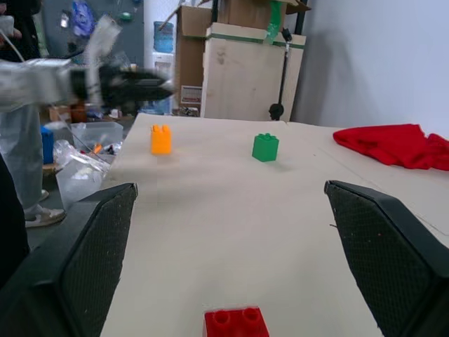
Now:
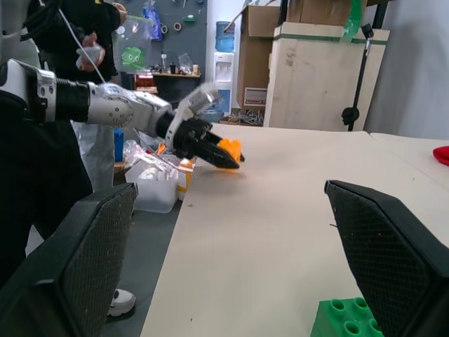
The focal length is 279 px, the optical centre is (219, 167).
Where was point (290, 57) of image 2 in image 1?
[220, 56]
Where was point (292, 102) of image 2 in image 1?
[225, 98]
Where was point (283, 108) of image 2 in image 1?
[216, 104]
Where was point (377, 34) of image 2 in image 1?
[295, 38]
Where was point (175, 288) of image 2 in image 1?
hidden
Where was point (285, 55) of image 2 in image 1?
[216, 54]
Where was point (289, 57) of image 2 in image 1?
[220, 55]
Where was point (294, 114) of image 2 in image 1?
[226, 110]
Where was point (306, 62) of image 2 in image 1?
[236, 61]
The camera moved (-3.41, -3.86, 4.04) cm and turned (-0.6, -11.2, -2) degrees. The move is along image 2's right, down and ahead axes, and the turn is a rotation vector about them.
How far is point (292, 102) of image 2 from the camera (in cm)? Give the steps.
Same point in image 1: (225, 98)
Lens distortion: small
Corrected for the turn = (225, 98) rotated by (0.6, 11.2, 2) degrees = (283, 94)
Disparity in x = 283 − 292 = -9 px, too small to triangulate
Estimated depth ≈ 117.7 cm
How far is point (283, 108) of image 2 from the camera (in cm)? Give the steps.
Same point in image 1: (216, 104)
Lens distortion: small
Corrected for the turn = (216, 104) rotated by (0.6, 11.2, 2) degrees = (274, 101)
Disparity in x = 274 − 283 = -9 px, too small to triangulate
Estimated depth ≈ 119.3 cm
